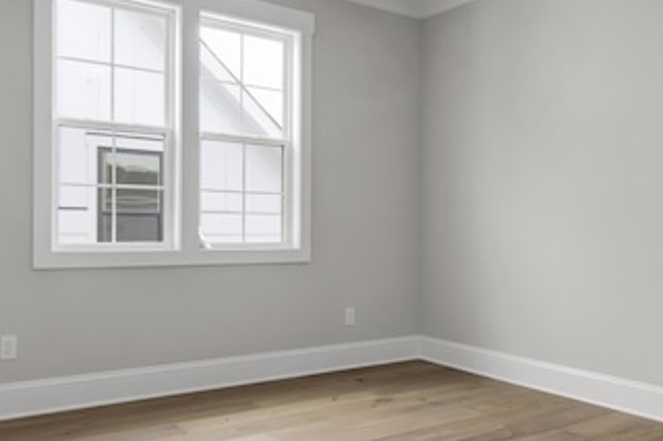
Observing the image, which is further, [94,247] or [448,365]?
[448,365]

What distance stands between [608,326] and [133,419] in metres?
2.72

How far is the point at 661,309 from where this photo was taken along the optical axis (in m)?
3.59

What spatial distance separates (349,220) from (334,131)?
651mm

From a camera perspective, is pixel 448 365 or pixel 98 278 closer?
pixel 98 278

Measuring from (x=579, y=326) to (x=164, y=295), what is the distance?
253cm

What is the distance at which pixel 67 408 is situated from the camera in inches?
145

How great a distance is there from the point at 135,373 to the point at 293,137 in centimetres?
187

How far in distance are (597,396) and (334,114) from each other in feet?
8.35

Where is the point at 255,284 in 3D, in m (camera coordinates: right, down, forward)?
(-0.50, 0.43, 4.42)

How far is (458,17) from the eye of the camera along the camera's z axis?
4924 mm

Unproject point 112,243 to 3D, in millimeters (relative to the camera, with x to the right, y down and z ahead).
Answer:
(-1291, 138, 3969)

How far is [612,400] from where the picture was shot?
3.78 metres

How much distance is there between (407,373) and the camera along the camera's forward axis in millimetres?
4641

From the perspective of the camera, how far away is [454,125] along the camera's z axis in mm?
4945

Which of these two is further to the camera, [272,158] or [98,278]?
[272,158]

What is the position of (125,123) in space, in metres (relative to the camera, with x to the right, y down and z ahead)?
(-1.22, -0.57, 4.00)

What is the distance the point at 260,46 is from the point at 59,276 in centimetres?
203

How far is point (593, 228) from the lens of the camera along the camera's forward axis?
13.0 ft

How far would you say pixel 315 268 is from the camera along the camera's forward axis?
4.70 m

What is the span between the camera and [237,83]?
4.55 metres
